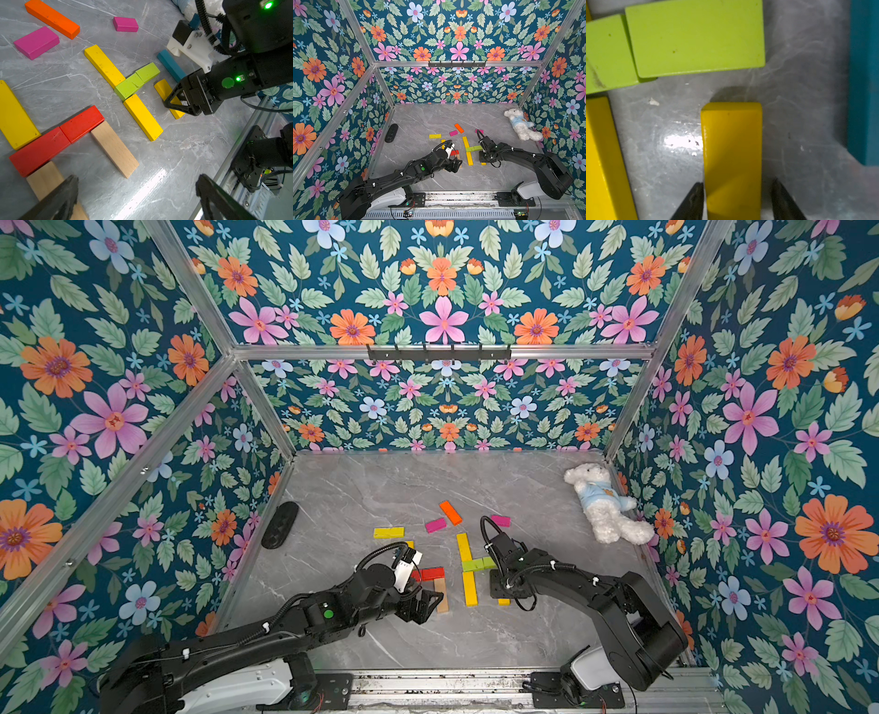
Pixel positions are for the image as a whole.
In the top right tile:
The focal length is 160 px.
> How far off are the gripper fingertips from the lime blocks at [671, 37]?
8.6 centimetres.
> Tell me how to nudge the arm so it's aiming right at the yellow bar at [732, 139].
Right by 0.0 centimetres; up by 3.9 centimetres.
